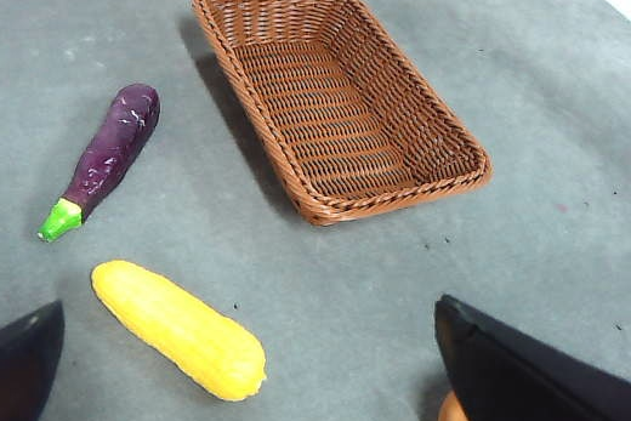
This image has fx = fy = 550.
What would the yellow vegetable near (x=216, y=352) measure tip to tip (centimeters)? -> Approx. 13.3 cm.
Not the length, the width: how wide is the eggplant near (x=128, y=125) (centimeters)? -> Approx. 3.4 cm.
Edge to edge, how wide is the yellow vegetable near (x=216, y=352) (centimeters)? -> Approx. 4.1 cm.
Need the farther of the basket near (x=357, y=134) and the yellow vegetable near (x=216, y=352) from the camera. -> The basket.
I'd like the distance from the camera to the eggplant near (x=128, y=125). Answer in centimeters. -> Approx. 44.9 cm.
